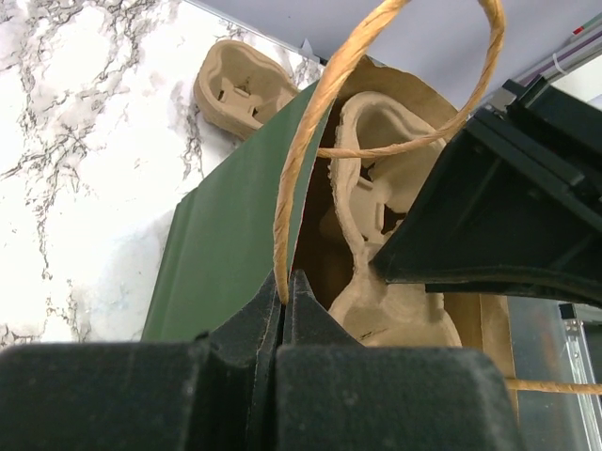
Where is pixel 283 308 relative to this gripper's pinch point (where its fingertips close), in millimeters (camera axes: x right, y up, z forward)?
(1, -3, -47)

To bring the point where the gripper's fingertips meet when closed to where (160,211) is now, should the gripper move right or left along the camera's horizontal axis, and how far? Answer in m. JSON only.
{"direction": "left", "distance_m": 0.143}

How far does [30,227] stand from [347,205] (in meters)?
0.30

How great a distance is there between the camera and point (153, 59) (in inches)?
16.97

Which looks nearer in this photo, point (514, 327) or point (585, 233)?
point (585, 233)

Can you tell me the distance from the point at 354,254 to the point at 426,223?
0.04 m

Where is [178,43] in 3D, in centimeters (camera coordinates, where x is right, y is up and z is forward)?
(-15.6, 23.2, 45.4)

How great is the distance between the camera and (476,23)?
22.13 inches

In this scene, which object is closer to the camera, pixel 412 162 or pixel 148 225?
pixel 412 162

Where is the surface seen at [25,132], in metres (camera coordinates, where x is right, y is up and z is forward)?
(-0.259, 0.091, 0.340)

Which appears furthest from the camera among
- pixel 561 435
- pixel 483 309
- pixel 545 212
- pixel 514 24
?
pixel 561 435

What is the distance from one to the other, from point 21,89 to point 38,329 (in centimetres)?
22.7

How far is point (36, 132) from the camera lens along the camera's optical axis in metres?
0.34

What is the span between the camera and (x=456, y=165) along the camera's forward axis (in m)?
0.15

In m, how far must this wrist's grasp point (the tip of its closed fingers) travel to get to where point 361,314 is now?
0.05

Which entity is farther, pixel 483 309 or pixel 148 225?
pixel 148 225

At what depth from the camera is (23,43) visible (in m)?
0.36

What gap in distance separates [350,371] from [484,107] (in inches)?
5.32

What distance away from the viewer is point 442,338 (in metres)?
0.20

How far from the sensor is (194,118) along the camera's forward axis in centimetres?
43.5

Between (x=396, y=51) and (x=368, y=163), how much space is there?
0.47 meters

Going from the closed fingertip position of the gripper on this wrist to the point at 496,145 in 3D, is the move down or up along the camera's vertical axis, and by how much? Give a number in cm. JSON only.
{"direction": "up", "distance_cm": 4.9}

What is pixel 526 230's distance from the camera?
0.12 metres

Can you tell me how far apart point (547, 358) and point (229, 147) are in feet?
2.19

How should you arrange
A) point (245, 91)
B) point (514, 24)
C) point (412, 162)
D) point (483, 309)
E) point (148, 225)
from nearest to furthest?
point (483, 309), point (412, 162), point (148, 225), point (245, 91), point (514, 24)

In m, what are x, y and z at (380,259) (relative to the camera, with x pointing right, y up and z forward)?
(0.037, -0.014, 0.177)

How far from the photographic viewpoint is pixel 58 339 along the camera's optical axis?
1.009 feet
